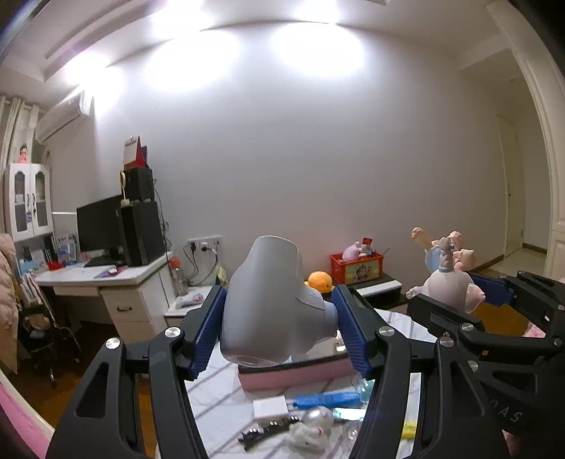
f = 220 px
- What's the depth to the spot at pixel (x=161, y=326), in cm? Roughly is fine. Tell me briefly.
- Maybe 101 centimeters.
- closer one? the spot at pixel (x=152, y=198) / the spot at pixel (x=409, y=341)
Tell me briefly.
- The spot at pixel (x=409, y=341), by the look of it.
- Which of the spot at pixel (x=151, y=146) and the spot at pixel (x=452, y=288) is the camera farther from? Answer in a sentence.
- The spot at pixel (x=151, y=146) is more distant.
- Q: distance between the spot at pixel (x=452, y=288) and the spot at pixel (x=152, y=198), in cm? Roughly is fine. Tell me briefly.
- Best guess: 147 centimeters.
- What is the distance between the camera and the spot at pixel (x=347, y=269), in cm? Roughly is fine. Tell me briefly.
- Approximately 129 centimeters.
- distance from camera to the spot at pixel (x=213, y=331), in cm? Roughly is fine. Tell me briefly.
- 8 centimeters from the camera.
